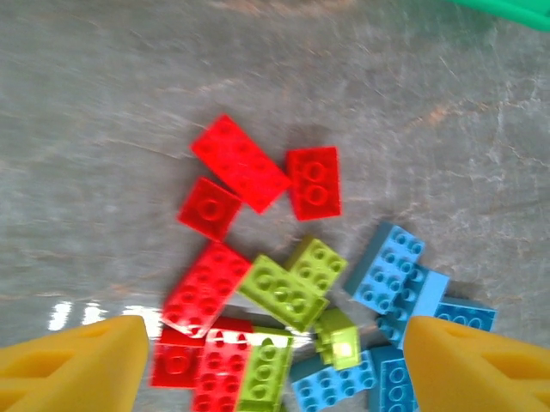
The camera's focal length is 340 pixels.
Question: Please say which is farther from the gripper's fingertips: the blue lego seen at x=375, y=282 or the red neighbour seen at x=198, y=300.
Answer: The blue lego

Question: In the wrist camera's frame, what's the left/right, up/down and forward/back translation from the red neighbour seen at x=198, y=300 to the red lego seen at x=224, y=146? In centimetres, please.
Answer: Right 1.9 centimeters; up 10.1 centimeters; back 0.9 centimeters

